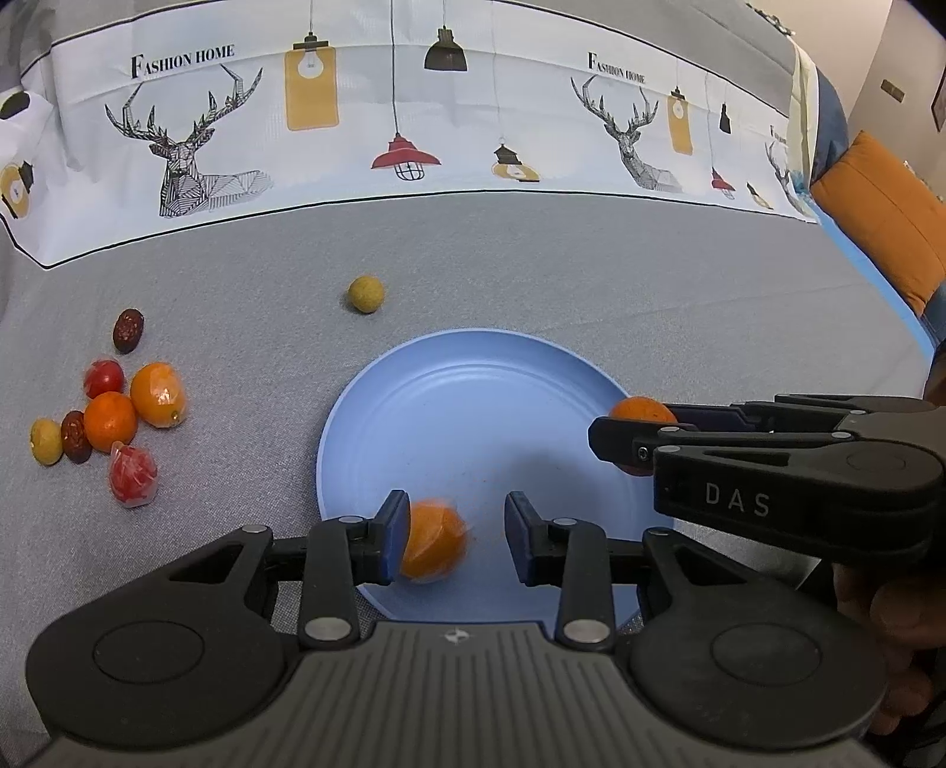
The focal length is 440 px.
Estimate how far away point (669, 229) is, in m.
0.50
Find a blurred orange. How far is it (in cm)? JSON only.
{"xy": [432, 541], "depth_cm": 17.2}
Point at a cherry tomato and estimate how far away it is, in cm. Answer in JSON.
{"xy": [104, 378], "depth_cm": 20.9}
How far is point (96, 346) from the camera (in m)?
0.24
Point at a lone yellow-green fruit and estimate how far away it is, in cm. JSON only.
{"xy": [365, 294], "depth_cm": 30.7}
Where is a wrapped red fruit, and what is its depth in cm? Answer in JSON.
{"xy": [133, 476], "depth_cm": 17.8}
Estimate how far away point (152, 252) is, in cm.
31.3
